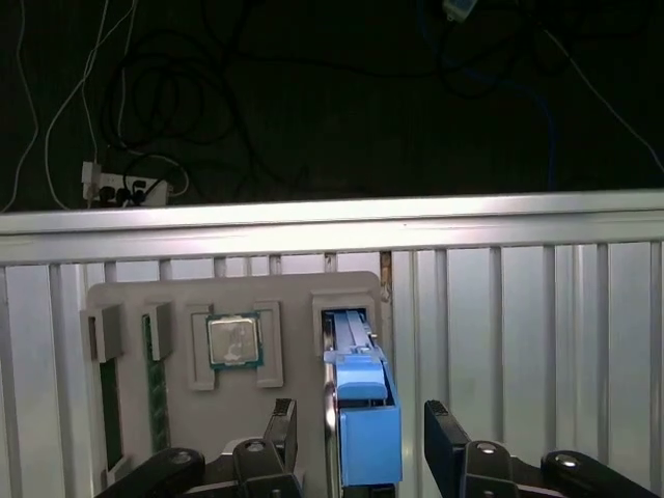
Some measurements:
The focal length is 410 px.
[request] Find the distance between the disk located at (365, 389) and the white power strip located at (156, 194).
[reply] About 1094 millimeters
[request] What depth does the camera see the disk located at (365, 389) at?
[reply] About 135 millimeters
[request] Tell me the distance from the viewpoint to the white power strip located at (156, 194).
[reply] About 1095 millimeters
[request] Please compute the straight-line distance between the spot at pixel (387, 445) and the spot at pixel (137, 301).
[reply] About 215 millimeters
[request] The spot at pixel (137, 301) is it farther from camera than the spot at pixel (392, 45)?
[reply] Nope
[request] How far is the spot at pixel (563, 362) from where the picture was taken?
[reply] About 300 millimeters
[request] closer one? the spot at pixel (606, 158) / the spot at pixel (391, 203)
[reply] The spot at pixel (391, 203)
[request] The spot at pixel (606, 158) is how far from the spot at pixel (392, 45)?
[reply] About 669 millimeters
